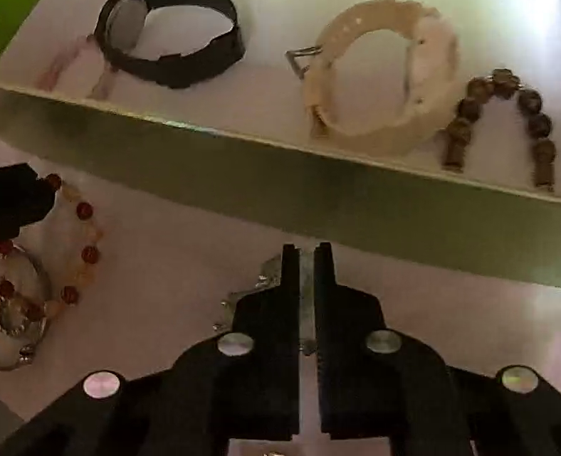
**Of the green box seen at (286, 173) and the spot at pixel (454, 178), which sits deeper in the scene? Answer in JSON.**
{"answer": "green box seen at (286, 173)"}

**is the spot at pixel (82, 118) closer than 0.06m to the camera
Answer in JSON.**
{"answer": false}

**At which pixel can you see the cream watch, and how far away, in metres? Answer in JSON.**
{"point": [386, 75], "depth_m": 0.177}

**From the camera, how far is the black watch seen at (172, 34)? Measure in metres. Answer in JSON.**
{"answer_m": 0.205}

